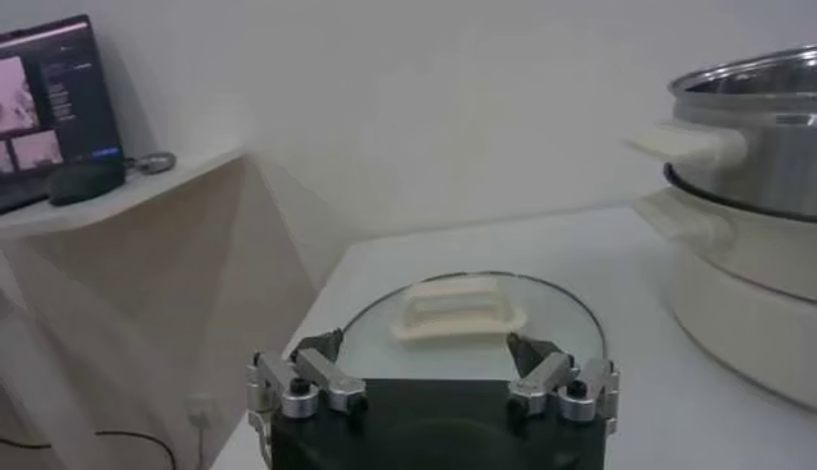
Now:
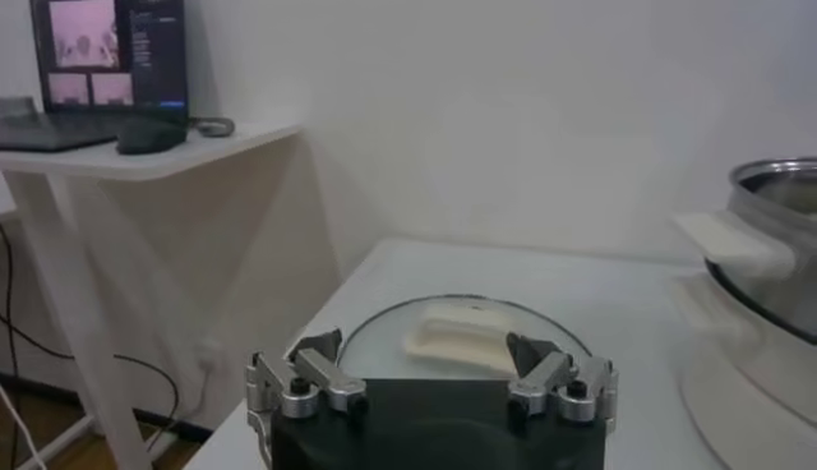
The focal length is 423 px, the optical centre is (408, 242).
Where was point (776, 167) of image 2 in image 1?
[709, 76]
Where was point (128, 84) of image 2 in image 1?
[53, 142]
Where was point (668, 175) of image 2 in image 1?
[612, 119]
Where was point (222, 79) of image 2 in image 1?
[154, 118]
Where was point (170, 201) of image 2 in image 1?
[124, 255]
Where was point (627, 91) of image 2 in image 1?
[555, 46]
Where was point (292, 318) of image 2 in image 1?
[278, 347]
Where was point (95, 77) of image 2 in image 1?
[15, 141]
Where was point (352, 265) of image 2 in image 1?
[327, 277]
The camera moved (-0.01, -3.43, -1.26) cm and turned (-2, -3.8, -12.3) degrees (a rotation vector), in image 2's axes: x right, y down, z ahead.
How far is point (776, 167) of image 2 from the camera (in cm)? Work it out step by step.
Match in image 1: (709, 76)
Lens distortion: small
Corrected for the turn = (709, 76) rotated by (2, 3.8, 12.3) degrees = (790, 125)
Disparity in y = 125 − 167 = -42 px
Pixels from centre = 125 − 242 = -117 px
Depth = (focal length × move down − pixels from centre × move ahead) / disparity = (423 × (-3.43) − (-117) × (-1.26)) / (-42) = (-1450.89 − 147.42) / (-42) = -1598.31 / (-42) = 38.1 cm
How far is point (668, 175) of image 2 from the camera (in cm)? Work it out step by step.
Match in image 1: (612, 119)
Lens distortion: small
Corrected for the turn = (612, 119) rotated by (2, 3.8, 12.3) degrees = (674, 150)
Disparity in y = 150 − 175 = -25 px
Pixels from centre = 150 − 242 = -92 px
Depth = (focal length × move down − pixels from centre × move ahead) / disparity = (423 × (-3.43) − (-92) × (-1.26)) / (-25) = (-1450.89 − 115.92) / (-25) = -1566.81 / (-25) = 62.7 cm
